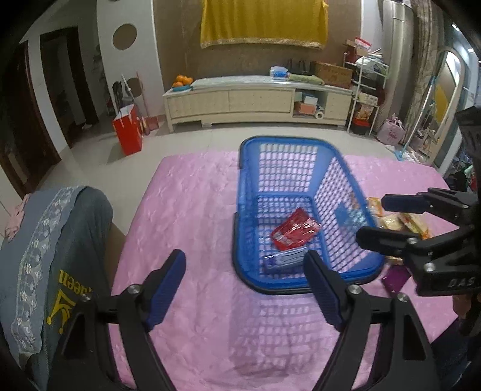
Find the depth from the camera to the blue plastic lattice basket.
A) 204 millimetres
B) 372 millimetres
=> B
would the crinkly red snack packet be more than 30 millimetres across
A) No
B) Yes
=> B
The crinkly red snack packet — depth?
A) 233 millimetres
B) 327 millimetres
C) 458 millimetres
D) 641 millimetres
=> B
